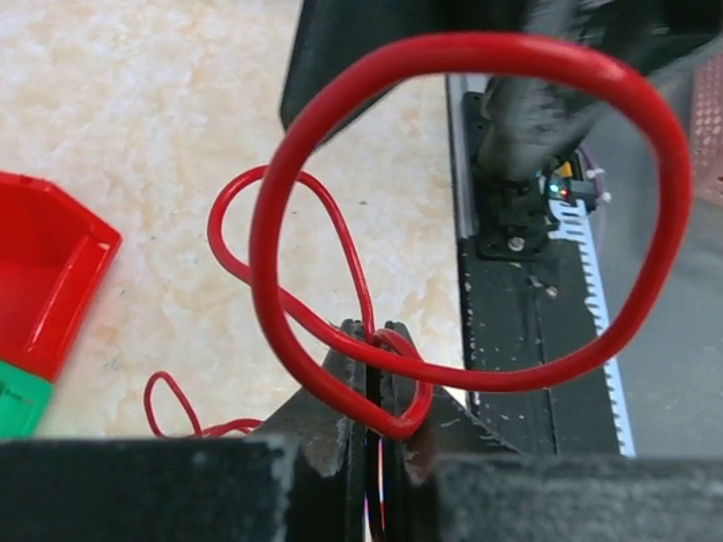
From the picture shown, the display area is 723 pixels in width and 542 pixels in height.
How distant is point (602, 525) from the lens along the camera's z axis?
3.2cm

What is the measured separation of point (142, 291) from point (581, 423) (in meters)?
0.361

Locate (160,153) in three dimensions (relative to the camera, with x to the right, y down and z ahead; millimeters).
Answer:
(-180, -105, 525)

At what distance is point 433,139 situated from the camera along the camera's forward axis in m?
0.581

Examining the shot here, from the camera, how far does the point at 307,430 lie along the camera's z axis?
0.274 ft

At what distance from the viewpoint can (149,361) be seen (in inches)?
17.12

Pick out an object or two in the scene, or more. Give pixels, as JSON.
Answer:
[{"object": "red cable", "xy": [496, 53]}]

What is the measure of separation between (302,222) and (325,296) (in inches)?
2.92

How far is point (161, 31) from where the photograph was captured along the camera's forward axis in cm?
59.5

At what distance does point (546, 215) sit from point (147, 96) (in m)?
0.392

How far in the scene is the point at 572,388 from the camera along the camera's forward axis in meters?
0.470

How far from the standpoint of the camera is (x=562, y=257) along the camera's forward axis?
0.531 meters

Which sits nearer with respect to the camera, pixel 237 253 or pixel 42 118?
pixel 237 253

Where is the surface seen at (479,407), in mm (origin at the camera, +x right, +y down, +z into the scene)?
(92, 106, 456)

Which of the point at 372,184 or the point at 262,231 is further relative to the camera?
the point at 372,184

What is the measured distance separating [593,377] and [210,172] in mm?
373

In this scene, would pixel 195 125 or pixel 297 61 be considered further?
pixel 195 125

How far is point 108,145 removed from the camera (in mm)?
520
